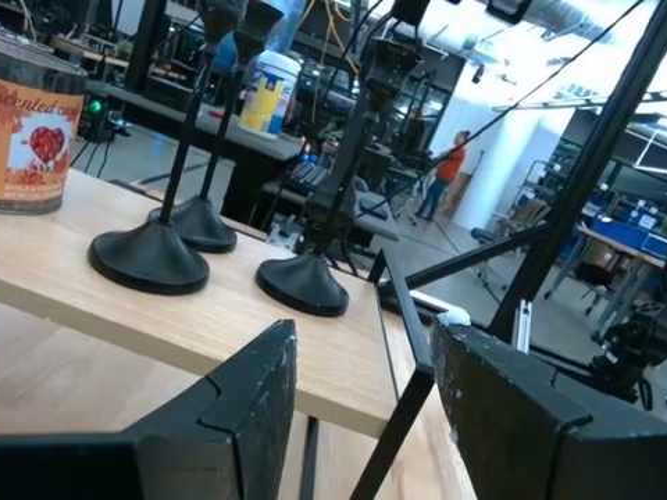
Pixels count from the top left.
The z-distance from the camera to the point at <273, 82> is 121.0cm.
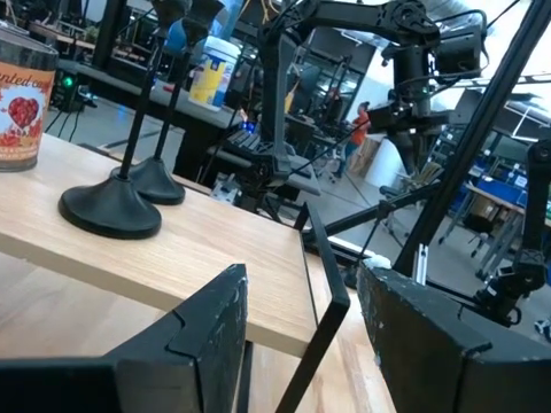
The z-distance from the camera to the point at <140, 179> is 31.7cm.
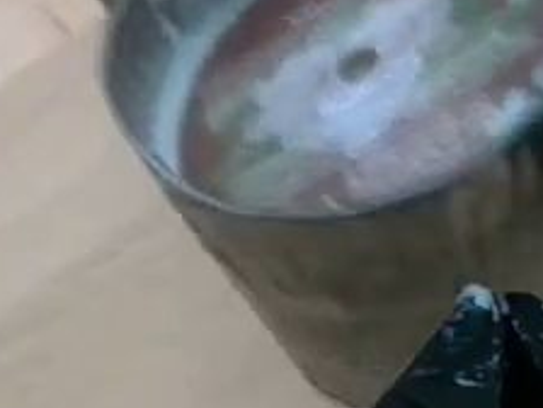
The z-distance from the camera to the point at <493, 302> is 10.0cm.
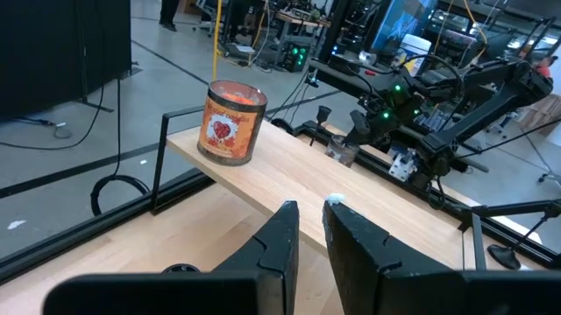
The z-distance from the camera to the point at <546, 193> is 311.9cm.
